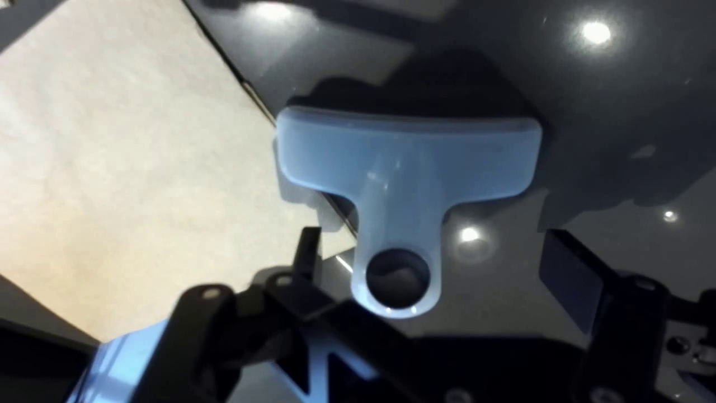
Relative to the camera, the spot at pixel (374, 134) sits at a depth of 12.9 cm.
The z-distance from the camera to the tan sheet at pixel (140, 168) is 16.7 cm.
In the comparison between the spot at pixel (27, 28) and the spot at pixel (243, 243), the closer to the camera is the spot at pixel (27, 28).
